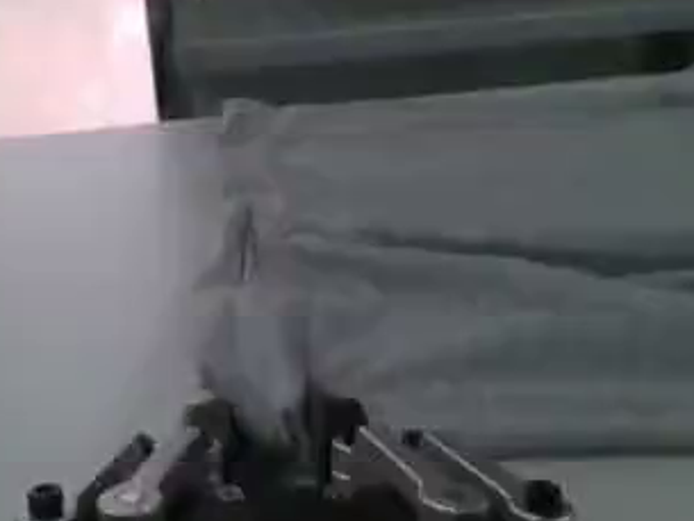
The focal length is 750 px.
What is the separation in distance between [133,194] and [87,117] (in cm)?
128.1

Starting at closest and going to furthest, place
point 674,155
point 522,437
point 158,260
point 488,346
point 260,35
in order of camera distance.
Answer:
point 522,437, point 488,346, point 158,260, point 674,155, point 260,35

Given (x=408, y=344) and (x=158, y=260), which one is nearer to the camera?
(x=408, y=344)

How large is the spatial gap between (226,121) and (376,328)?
0.259m

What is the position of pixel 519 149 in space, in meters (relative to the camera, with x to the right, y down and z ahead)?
(0.091, -0.061, 0.424)

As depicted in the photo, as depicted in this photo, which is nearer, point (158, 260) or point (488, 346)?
point (488, 346)

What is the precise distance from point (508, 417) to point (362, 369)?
4.4 centimetres

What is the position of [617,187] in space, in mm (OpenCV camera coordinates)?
(123, -34, 372)

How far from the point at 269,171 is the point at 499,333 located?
185mm

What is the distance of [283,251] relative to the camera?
31.9 centimetres

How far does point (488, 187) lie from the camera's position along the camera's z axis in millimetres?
378

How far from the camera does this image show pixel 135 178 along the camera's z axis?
1.331ft

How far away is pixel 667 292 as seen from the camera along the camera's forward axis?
11.54 inches

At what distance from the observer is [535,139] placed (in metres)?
0.437

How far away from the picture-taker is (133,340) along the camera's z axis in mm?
267

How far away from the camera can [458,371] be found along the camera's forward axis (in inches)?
9.71

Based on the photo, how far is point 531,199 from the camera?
36.3 centimetres

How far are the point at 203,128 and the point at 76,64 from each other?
117.8 centimetres

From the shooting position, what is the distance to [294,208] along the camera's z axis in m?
0.363

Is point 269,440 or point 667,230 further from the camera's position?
point 667,230

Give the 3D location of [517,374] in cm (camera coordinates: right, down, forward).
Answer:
(5.3, 3.6, 25.3)

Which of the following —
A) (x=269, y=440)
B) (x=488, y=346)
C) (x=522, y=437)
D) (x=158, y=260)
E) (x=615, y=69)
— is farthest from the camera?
(x=615, y=69)

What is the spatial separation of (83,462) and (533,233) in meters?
0.209
